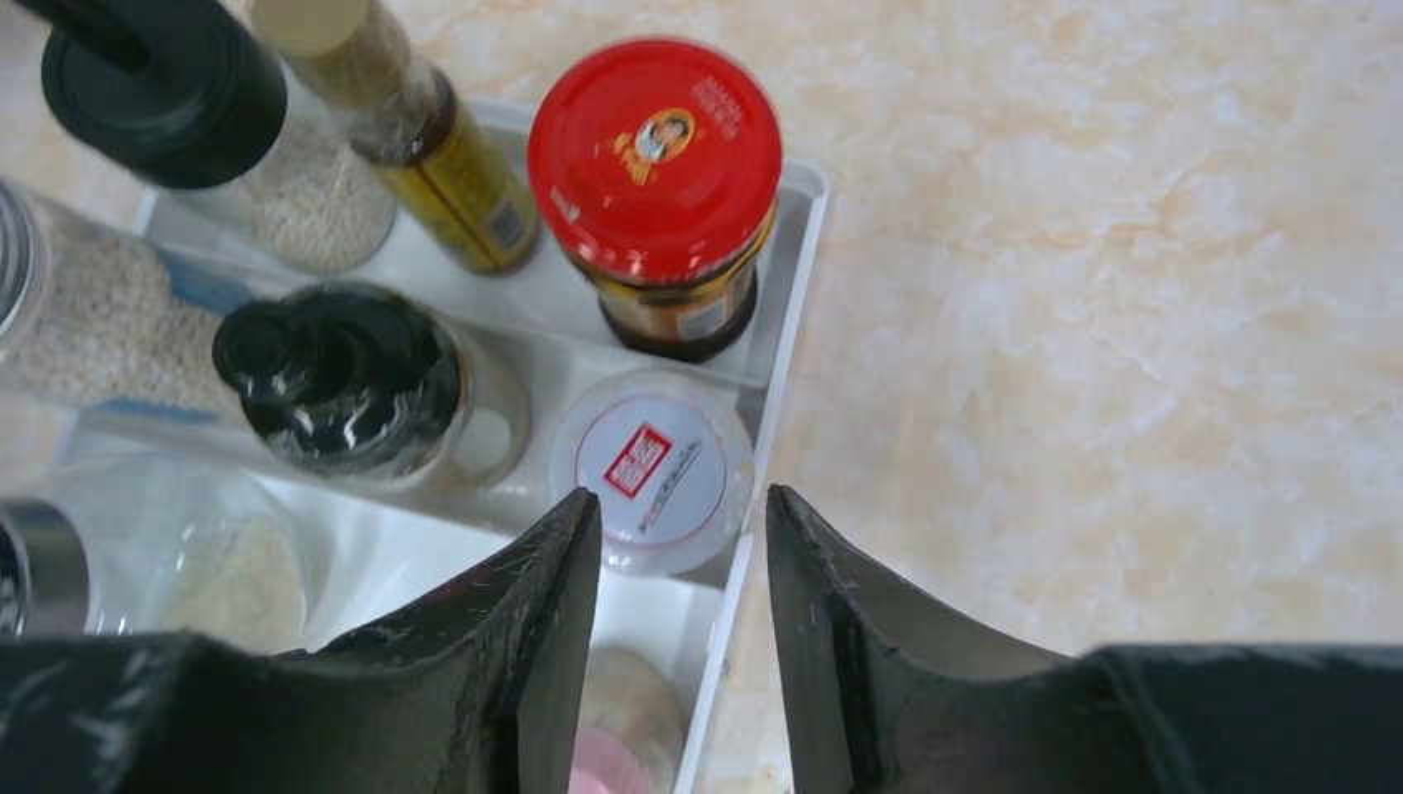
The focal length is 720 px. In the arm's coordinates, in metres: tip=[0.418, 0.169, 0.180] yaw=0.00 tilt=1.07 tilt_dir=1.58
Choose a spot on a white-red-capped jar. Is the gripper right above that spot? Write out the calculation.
White-red-capped jar: pixel (656, 157)
Where the gripper would land: (690, 514)
Offset right in the image ≈ -0.008 m
Offset up in the image ≈ 0.087 m
Image right, in the arm's axes = (cos(yaw), sin(yaw)) = (cos(0.00), sin(0.00)) = (1.000, 0.000)
Image up, in the arm's axes = (-sin(yaw), cos(yaw)) = (0.000, 1.000)
Move = offset right × image right + offset up × image up = -0.008 × (1.000, 0.000) + 0.087 × (0.000, 1.000) = (-0.008, 0.087) m
Target = tip + move = (0.418, 0.169) + (-0.008, 0.087) = (0.410, 0.256) m
Length of the move = √((-0.008)² + 0.087²) = 0.087 m
Lined up (within 0.02 m)? 0.087 ≥ 0.02, so no
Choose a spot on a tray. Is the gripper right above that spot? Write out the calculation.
Tray: pixel (392, 545)
Where the gripper would land: (690, 514)
Offset right in the image ≈ -0.130 m
Offset up in the image ≈ -0.008 m
Image right, in the arm's axes = (cos(yaw), sin(yaw)) = (cos(0.00), sin(0.00)) = (1.000, 0.000)
Image up, in the arm's axes = (-sin(yaw), cos(yaw)) = (0.000, 1.000)
Move = offset right × image right + offset up × image up = -0.130 × (1.000, 0.000) + (-0.008) × (0.000, 1.000) = (-0.130, -0.008) m
Target = tip + move = (0.418, 0.169) + (-0.130, -0.008) = (0.288, 0.161) m
Length of the move = √((-0.130)² + (-0.008)²) = 0.130 m
Lined up (within 0.02 m)? 0.130 ≥ 0.02, so no
